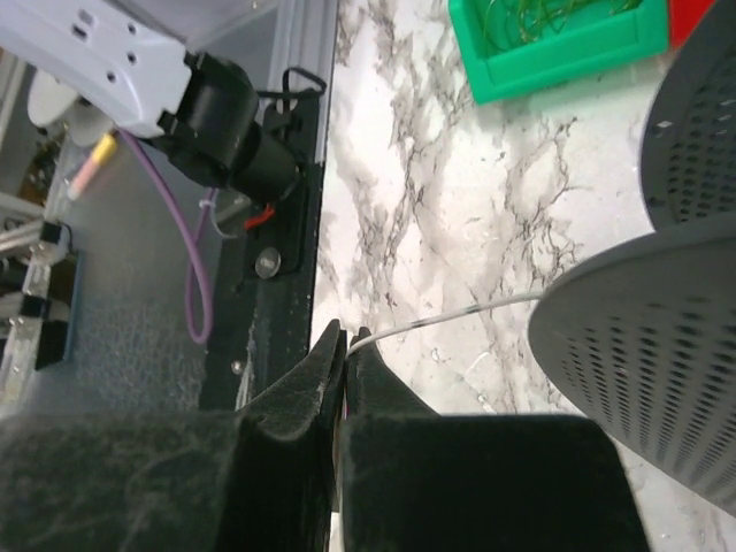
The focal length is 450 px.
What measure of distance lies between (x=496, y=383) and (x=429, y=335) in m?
0.059

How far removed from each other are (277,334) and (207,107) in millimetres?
195

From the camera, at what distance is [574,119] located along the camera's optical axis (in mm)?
316

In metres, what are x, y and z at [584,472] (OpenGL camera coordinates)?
(0.015, -0.013, -0.031)

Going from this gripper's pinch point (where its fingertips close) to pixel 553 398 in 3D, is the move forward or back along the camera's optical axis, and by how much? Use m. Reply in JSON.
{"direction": "forward", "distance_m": 0.126}

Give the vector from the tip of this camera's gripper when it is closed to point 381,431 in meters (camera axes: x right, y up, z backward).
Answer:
(0.007, 0.008, 0.116)

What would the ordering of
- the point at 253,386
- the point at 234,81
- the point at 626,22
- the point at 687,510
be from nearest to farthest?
the point at 687,510
the point at 626,22
the point at 234,81
the point at 253,386

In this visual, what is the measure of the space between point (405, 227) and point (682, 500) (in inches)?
9.72

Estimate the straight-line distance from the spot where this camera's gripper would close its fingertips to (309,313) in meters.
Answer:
0.250

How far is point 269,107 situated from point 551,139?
12.04 inches

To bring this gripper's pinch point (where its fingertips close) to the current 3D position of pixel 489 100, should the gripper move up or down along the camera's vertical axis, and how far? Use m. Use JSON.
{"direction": "up", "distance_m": 0.149}

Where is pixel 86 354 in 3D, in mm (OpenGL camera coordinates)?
(-361, -96, -566)

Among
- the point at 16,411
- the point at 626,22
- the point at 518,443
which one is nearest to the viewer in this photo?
the point at 518,443

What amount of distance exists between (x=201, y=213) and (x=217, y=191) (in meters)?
0.031

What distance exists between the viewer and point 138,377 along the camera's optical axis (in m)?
0.495

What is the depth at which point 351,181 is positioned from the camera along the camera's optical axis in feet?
1.349

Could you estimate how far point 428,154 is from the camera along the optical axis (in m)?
0.374

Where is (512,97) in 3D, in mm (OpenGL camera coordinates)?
(109, 141, -347)

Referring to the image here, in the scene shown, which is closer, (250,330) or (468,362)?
(468,362)

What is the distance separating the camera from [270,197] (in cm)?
42.9

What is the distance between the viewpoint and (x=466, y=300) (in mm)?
322

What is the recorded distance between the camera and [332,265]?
395 mm

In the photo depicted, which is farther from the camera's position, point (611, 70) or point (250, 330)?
point (250, 330)

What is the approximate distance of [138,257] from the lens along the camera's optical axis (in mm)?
563

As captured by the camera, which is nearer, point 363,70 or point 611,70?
point 611,70

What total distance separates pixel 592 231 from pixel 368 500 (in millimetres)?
300

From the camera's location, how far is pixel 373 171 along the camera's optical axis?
0.400 m
